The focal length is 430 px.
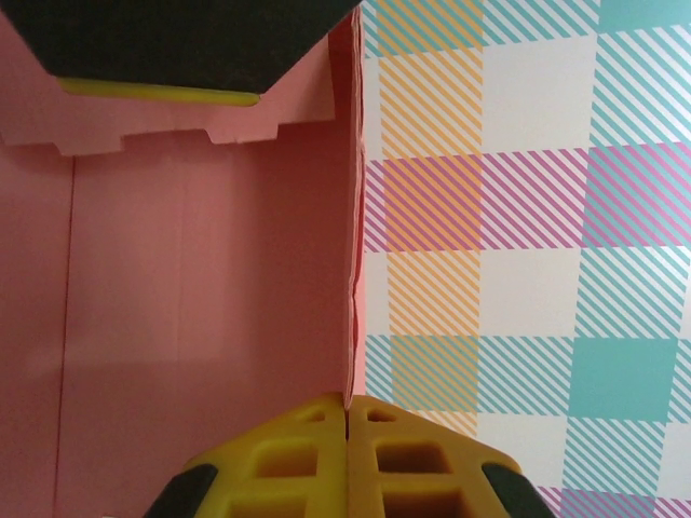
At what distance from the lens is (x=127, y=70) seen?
0.070 m

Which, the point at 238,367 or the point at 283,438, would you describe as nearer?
the point at 283,438

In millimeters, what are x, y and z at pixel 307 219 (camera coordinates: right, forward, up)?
(-11, 137, 13)

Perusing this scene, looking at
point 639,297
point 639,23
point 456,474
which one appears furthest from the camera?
point 639,297

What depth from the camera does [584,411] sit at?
410 millimetres

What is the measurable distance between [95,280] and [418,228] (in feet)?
0.982

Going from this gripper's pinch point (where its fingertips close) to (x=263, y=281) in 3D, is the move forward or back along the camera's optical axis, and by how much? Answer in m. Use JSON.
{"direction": "forward", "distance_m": 0.045}

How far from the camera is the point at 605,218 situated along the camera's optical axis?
359mm

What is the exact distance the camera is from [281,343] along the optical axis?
0.137 meters

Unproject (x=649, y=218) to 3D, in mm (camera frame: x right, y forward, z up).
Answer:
(259, 352, 35)

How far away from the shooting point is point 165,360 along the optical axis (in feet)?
0.454

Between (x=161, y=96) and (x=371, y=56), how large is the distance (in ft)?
1.061

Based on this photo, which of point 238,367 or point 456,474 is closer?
point 456,474

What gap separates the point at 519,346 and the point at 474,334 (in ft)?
0.145

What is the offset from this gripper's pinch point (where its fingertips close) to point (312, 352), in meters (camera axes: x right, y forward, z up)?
(-0.010, 0.042, 0.006)

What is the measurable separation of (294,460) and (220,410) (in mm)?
75

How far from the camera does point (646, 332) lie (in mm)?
378

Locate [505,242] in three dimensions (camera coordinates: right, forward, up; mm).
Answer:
(149, 381, 16)

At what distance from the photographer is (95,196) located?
0.138 m

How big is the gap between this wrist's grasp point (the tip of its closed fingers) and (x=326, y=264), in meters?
0.055

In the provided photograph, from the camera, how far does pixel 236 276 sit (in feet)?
0.454

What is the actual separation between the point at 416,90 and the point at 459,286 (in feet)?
0.594

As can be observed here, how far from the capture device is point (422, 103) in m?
0.363

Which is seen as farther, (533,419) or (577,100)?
(533,419)

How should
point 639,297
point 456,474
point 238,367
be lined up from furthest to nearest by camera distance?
1. point 639,297
2. point 238,367
3. point 456,474

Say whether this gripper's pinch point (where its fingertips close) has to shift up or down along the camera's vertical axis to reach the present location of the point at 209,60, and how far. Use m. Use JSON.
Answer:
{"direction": "up", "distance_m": 0.069}

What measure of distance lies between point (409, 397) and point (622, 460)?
21.6cm
